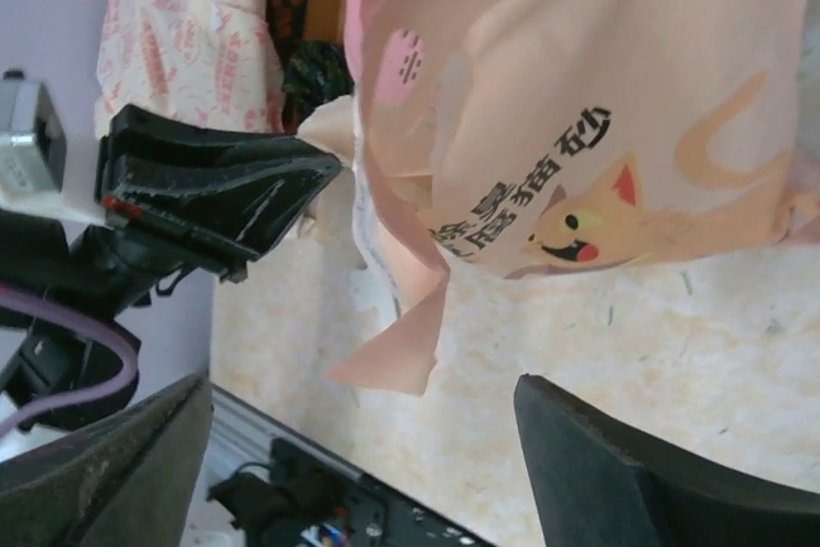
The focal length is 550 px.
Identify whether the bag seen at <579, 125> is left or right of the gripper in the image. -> Right
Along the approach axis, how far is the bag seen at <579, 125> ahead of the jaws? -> 5.5 in
